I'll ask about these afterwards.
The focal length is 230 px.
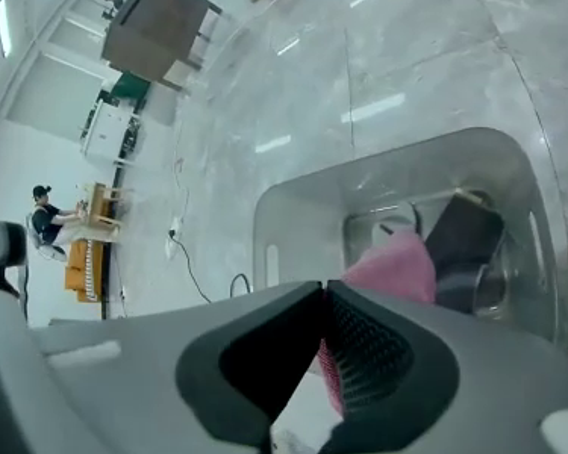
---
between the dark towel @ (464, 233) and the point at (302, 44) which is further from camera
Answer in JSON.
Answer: {"value": "point at (302, 44)"}
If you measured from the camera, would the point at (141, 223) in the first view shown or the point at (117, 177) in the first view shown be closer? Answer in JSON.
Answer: {"value": "point at (141, 223) in the first view shown"}
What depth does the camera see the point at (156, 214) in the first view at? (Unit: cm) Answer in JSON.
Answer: {"value_cm": 163.0}
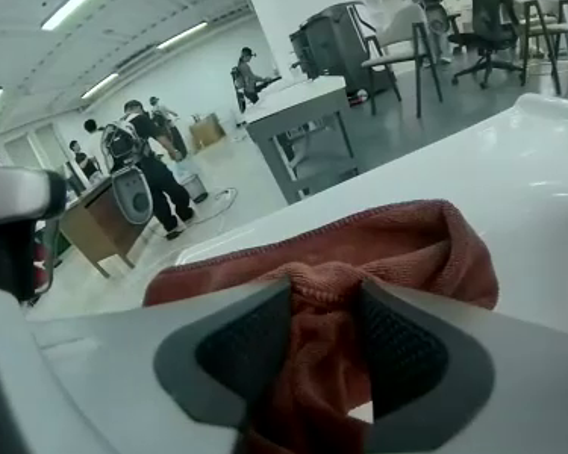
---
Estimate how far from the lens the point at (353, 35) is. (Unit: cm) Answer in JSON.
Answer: {"value_cm": 164.2}
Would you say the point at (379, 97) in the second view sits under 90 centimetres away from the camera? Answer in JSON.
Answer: {"value": false}
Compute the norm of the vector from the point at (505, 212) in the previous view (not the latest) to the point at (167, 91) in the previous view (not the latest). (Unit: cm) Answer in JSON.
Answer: {"value_cm": 299.9}
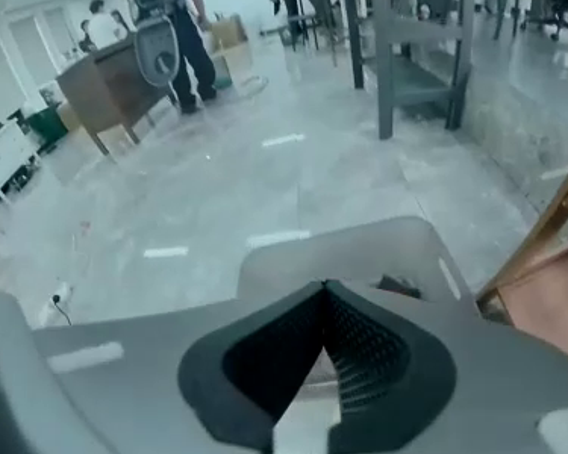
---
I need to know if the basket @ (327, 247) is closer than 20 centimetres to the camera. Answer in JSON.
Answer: {"value": false}
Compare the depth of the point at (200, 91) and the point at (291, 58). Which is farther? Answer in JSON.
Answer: {"value": "point at (291, 58)"}
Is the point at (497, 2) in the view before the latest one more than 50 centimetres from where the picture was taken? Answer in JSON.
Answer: {"value": true}
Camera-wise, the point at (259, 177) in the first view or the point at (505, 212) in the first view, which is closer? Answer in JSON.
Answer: {"value": "point at (505, 212) in the first view"}
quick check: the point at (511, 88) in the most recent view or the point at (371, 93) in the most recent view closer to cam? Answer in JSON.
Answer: {"value": "point at (511, 88) in the most recent view"}
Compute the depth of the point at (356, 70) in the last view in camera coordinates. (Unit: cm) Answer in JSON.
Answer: {"value_cm": 115.1}
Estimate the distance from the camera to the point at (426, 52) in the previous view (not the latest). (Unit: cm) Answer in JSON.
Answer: {"value_cm": 101.5}
